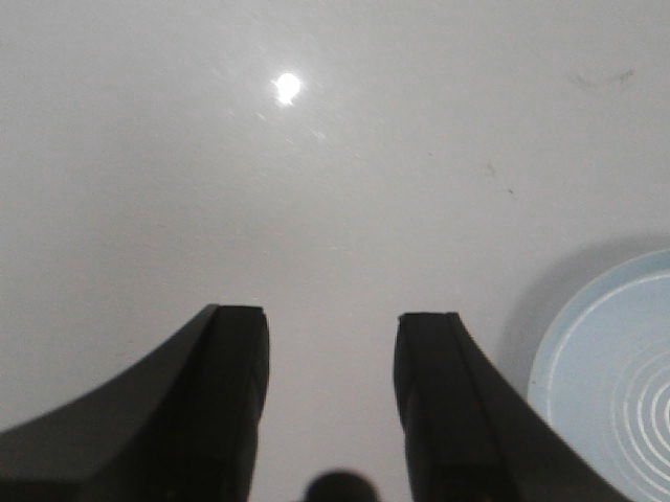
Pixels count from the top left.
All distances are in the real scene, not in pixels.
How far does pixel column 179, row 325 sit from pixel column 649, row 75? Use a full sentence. Between pixel column 649, row 75 and pixel column 179, row 325, the distance is 31.4 centimeters.
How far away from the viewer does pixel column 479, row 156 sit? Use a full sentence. Pixel column 479, row 156 appears at a camera distance of 30.2 centimeters.
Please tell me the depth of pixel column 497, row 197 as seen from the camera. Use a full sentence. The camera sees pixel column 497, row 197 at a depth of 29.9 centimeters.
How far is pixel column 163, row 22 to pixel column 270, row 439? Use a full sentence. Going straight from pixel column 163, row 22 to pixel column 270, row 439 covers 27.6 centimeters.
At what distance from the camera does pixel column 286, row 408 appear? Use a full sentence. In this image, the depth of pixel column 286, row 408 is roughly 31.0 centimeters.
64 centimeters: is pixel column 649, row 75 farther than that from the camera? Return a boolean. False
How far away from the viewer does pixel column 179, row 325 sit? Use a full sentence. In this image, the depth of pixel column 179, row 325 is roughly 32.6 centimeters.
